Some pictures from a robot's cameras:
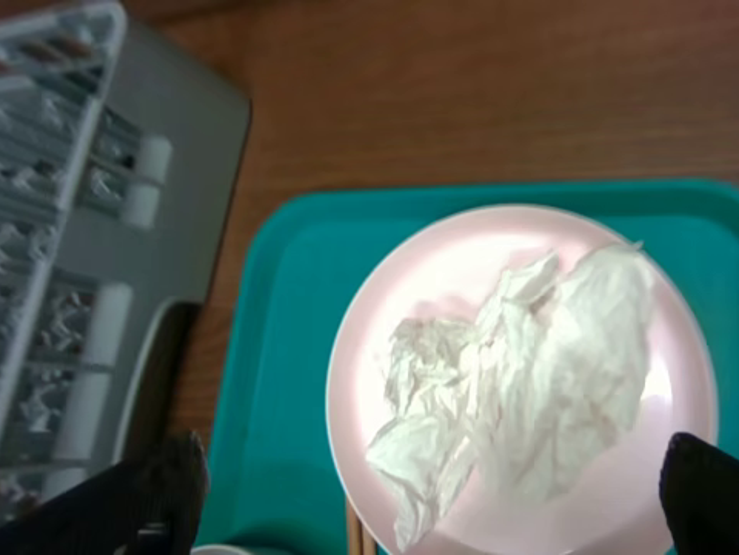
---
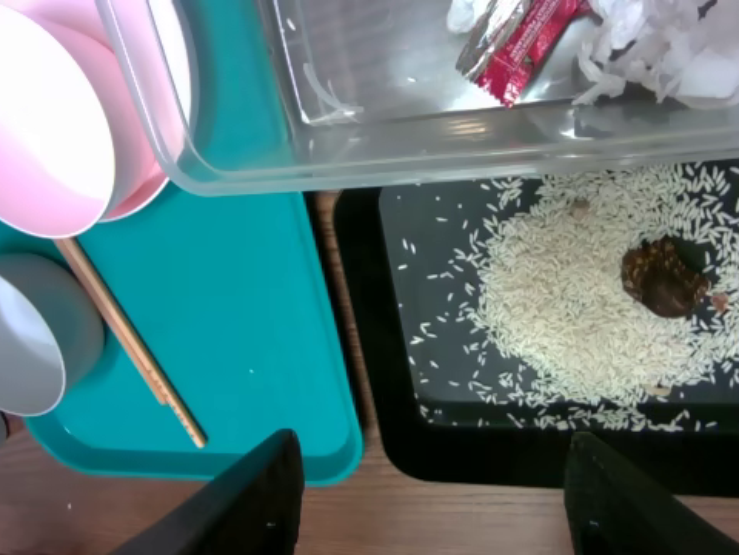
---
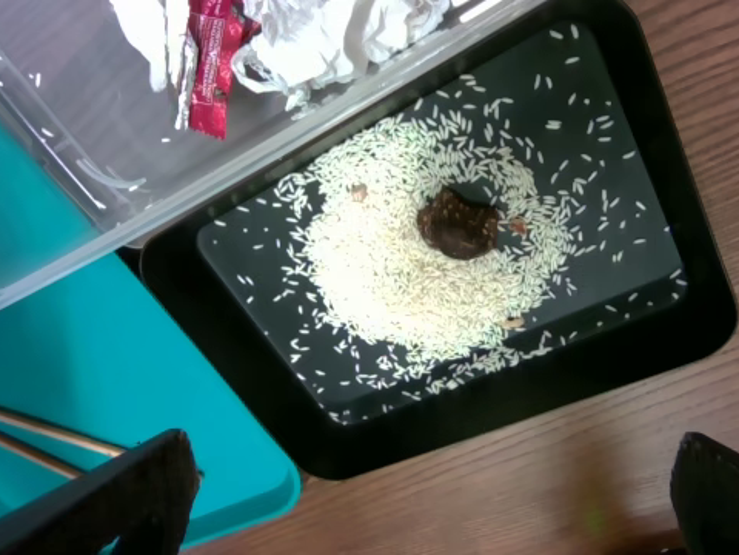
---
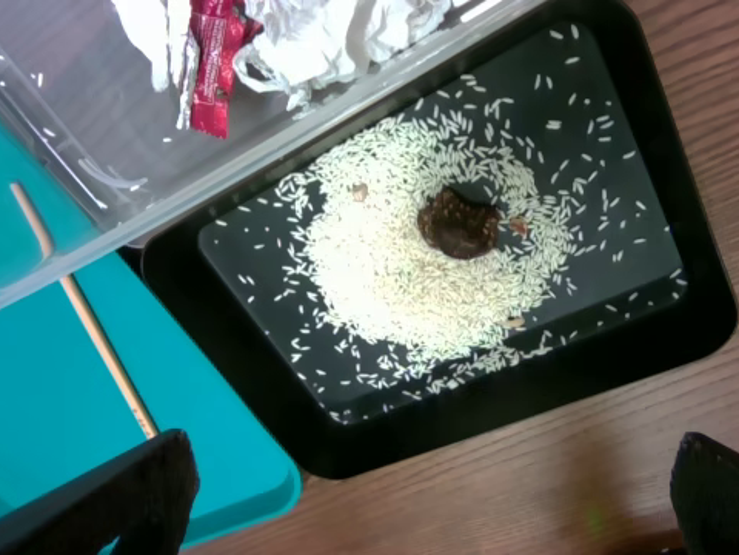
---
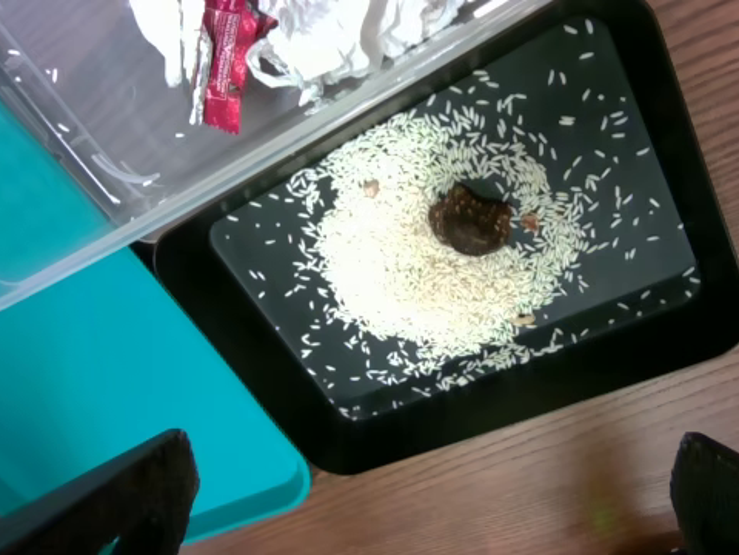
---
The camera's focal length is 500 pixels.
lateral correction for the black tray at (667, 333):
right
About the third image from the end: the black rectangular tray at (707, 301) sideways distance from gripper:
0.147 m to the right
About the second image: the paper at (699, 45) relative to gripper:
0.079 m to the right / 0.072 m up / 0.090 m forward
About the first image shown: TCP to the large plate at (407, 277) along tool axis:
0.181 m
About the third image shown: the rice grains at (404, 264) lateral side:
left
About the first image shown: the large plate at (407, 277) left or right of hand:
left
